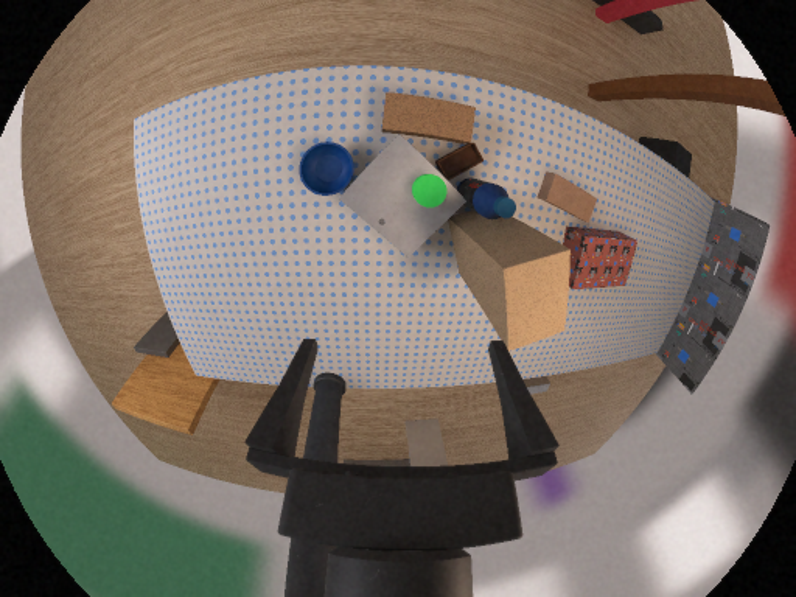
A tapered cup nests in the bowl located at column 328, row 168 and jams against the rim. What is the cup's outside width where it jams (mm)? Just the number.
86
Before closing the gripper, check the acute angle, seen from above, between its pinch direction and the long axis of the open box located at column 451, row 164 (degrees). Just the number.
32
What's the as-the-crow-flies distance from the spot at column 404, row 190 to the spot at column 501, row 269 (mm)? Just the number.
209
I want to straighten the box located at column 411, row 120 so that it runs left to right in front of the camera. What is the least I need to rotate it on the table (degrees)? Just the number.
6
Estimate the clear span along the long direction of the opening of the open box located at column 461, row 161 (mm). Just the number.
74
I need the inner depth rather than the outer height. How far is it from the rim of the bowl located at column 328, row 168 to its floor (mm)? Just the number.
29
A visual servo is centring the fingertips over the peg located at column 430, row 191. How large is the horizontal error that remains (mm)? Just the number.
82
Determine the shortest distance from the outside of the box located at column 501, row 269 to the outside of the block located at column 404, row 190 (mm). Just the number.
20
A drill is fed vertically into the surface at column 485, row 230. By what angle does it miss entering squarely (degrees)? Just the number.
90
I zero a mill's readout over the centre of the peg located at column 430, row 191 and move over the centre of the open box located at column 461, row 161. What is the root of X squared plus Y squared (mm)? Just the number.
85
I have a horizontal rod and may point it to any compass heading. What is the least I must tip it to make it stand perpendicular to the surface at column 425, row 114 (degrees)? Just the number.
90
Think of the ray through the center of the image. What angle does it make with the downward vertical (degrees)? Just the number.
30
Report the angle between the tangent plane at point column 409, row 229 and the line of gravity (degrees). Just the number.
90
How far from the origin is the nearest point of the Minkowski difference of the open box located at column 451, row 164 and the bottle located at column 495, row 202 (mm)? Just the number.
17
